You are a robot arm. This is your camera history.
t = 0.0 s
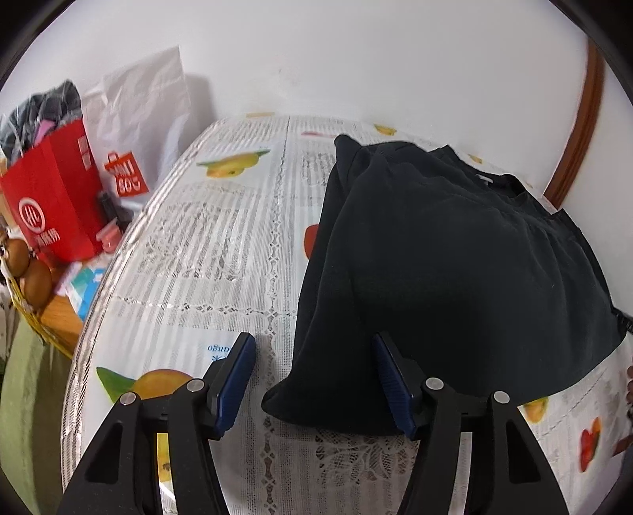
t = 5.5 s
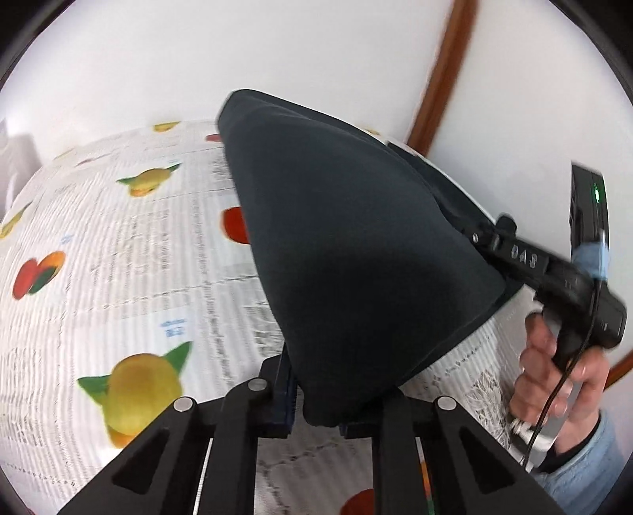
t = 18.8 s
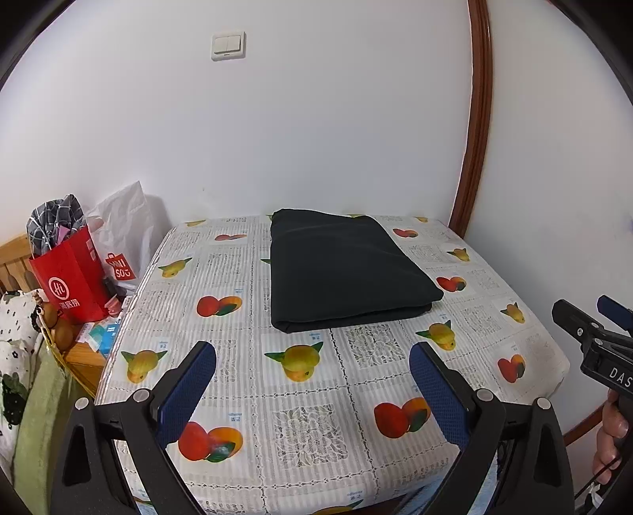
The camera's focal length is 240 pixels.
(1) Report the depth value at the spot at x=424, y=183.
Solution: 0.702m
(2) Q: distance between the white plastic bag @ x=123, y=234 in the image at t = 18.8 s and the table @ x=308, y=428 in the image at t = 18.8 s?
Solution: 0.637m
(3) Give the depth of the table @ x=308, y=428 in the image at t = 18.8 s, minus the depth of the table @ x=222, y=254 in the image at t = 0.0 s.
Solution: 0.080m
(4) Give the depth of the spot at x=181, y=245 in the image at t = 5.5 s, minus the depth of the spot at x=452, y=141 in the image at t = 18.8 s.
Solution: -0.432m
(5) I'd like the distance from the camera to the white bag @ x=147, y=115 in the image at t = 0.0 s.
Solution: 0.263m
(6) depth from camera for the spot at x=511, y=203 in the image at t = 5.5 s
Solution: 0.386m
